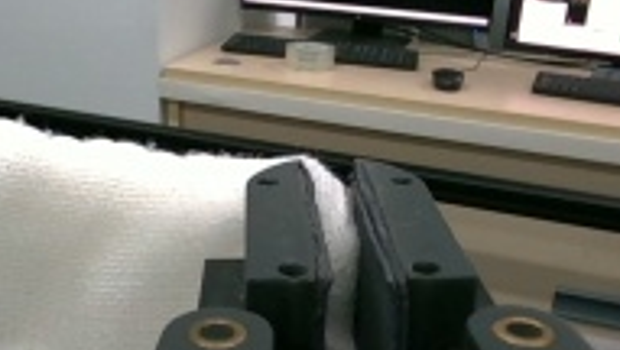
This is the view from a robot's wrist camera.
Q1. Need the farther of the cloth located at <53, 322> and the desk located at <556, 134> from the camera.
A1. The desk sits farther back.

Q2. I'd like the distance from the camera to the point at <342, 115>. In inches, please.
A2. Roughly 51.6 inches from the viewpoint.

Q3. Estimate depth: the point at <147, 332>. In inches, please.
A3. 4.3 inches, roughly.

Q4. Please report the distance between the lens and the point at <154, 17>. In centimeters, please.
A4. Depth: 137.3 centimeters.

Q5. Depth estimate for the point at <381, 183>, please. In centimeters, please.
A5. Maybe 11.0 centimeters.

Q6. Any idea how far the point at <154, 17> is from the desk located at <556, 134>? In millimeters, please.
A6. Estimated: 778 millimeters.

